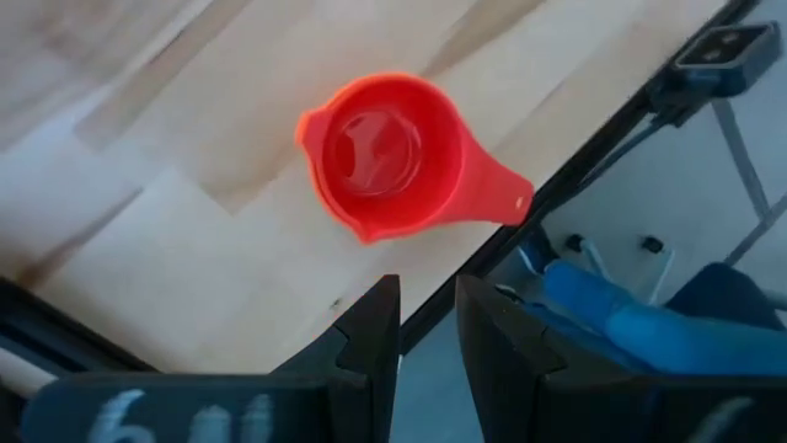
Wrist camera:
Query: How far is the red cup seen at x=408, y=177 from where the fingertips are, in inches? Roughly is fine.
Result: ~6 inches.
